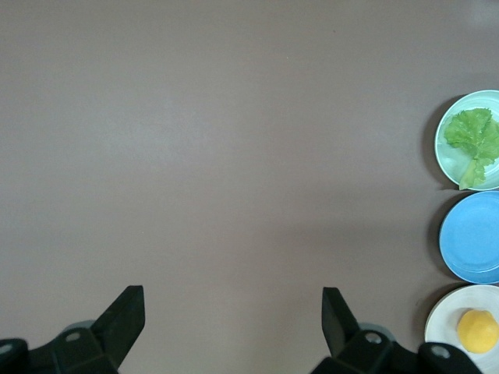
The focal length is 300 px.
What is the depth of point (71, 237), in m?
0.651
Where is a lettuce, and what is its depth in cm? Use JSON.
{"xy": [473, 135], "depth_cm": 60.5}
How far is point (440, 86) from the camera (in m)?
0.612
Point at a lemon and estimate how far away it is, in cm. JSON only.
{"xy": [477, 329], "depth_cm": 61.5}
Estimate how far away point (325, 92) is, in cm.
61.5
